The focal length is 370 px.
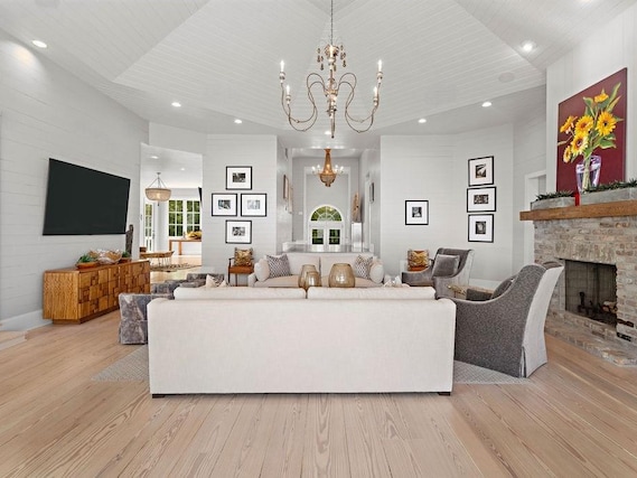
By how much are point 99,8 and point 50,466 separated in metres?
4.56

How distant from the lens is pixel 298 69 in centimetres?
650

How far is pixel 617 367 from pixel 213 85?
654 centimetres

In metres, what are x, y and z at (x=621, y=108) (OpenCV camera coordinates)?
(3.15, -1.36, 3.82)

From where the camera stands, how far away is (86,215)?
567cm

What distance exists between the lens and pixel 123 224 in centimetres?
664

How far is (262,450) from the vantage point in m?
2.09

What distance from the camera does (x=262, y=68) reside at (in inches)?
245

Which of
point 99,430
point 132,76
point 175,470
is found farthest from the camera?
point 132,76

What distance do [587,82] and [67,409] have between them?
6.02m

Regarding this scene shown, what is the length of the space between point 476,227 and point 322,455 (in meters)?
6.93

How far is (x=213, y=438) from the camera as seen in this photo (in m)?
2.22

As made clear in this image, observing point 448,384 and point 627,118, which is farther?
point 627,118

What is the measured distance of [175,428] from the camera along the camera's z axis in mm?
2334

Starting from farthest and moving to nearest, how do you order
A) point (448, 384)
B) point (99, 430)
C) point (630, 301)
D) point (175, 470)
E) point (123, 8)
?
1. point (123, 8)
2. point (630, 301)
3. point (448, 384)
4. point (99, 430)
5. point (175, 470)

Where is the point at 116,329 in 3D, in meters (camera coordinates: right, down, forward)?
(-2.56, 1.15, 4.73)

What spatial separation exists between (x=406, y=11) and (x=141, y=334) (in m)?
5.34

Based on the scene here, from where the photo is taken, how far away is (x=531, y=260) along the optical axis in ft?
22.5

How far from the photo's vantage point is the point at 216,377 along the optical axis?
2725 millimetres

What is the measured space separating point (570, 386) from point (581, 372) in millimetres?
439

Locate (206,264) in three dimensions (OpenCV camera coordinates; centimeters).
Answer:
(-251, 58, 833)

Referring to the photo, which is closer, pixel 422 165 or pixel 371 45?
pixel 371 45

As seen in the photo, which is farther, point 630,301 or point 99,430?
point 630,301
